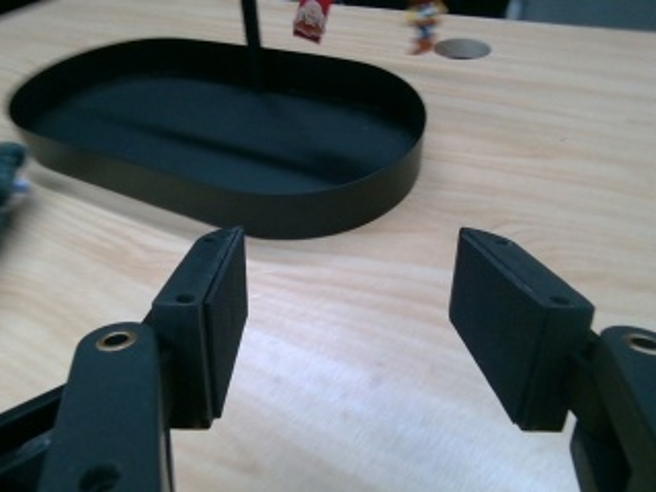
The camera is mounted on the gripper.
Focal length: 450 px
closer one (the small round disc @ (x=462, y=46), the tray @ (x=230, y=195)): The tray.
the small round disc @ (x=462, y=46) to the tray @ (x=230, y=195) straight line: 30 cm.
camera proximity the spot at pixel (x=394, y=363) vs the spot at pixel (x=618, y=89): The spot at pixel (x=394, y=363).
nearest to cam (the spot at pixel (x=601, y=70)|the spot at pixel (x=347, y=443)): The spot at pixel (x=347, y=443).
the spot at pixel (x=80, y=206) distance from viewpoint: 26 cm.
